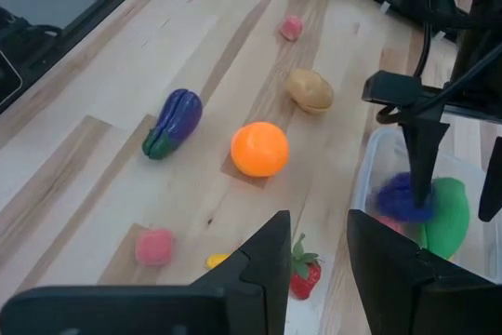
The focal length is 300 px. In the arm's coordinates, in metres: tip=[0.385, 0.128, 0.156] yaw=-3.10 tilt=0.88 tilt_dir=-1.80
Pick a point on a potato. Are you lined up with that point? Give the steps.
Potato: pixel (309, 89)
Going straight down, the gripper lands at: (240, 279)
Gap right in the image ≈ 0.054 m
Gap up in the image ≈ 0.196 m
Image right, in the arm's axes = (cos(yaw), sin(yaw)) = (cos(-3.10), sin(-3.10)) = (-0.999, -0.042)
Image up, in the arm's axes = (-sin(yaw), cos(yaw)) = (0.042, -0.999)
Move = gap right × image right + gap up × image up = 0.054 × (-0.999, -0.042) + 0.196 × (0.042, -0.999) = (-0.046, -0.198) m
Goal = tip + move = (0.385, 0.128) + (-0.046, -0.198) = (0.339, -0.070) m
Length of the move = √((-0.046)² + (-0.198)²) = 0.203 m
Lined up (within 0.02 m)? 0.203 ≥ 0.02, so no
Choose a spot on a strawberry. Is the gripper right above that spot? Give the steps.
Strawberry: pixel (306, 274)
Going straight down, the gripper lands at: (240, 279)
Gap right in the image ≈ 0.048 m
Gap up in the image ≈ 0.002 m
Image right, in the arm's axes = (cos(yaw), sin(yaw)) = (cos(-3.10), sin(-3.10)) = (-0.999, -0.042)
Image up, in the arm's axes = (-sin(yaw), cos(yaw)) = (0.042, -0.999)
Move = gap right × image right + gap up × image up = 0.048 × (-0.999, -0.042) + 0.002 × (0.042, -0.999) = (-0.048, -0.004) m
Goal = tip + move = (0.385, 0.128) + (-0.048, -0.004) = (0.337, 0.124) m
Length of the move = √((-0.048)² + (-0.004)²) = 0.048 m
Lined up (within 0.02 m)? 0.048 ≥ 0.02, so no
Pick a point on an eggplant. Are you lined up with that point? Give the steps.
Eggplant: pixel (174, 122)
Going straight down, the gripper lands at: (240, 279)
Gap right in the image ≈ -0.074 m
Gap up in the image ≈ 0.125 m
Image right, in the arm's axes = (cos(yaw), sin(yaw)) = (cos(-3.10), sin(-3.10)) = (-0.999, -0.042)
Image up, in the arm's axes = (-sin(yaw), cos(yaw)) = (0.042, -0.999)
Move = gap right × image right + gap up × image up = -0.074 × (-0.999, -0.042) + 0.125 × (0.042, -0.999) = (0.079, -0.122) m
Goal = tip + move = (0.385, 0.128) + (0.079, -0.122) = (0.464, 0.006) m
Length of the move = √(0.079² + (-0.122)²) = 0.145 m
Lined up (within 0.02 m)? 0.145 ≥ 0.02, so no
